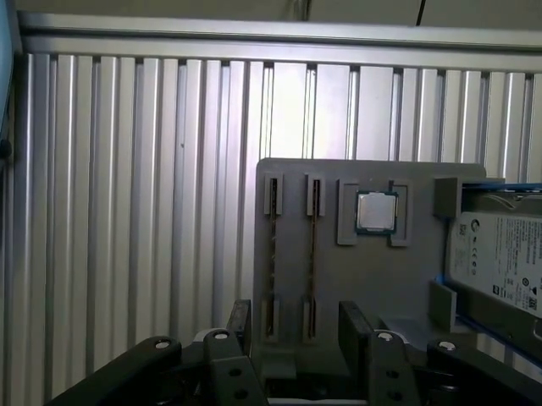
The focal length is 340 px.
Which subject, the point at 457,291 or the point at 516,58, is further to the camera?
the point at 516,58

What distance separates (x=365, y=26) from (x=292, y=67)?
7.5cm

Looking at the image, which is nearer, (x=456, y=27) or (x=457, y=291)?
(x=457, y=291)

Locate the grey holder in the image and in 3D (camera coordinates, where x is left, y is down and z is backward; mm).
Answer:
[288, 288], at (-15, 75, -304)

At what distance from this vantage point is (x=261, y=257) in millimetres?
304

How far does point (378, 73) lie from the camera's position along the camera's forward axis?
0.991 ft

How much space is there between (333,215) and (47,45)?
30.7cm

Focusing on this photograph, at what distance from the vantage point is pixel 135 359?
9.2 centimetres

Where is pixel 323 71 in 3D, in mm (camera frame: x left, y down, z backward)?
(-48, -123, -303)

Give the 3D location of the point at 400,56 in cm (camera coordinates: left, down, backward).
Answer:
(-11.7, -13.7, -30.1)

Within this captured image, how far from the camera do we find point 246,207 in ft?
1.008

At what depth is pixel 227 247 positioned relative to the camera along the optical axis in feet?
1.016

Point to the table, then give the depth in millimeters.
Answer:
[128,212], 310 millimeters

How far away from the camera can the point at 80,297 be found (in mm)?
314

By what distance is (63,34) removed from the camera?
12.22 inches

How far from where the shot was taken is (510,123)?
0.990 ft

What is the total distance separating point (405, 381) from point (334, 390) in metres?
0.215

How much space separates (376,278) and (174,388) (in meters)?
0.238

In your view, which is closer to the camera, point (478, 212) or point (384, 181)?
point (478, 212)
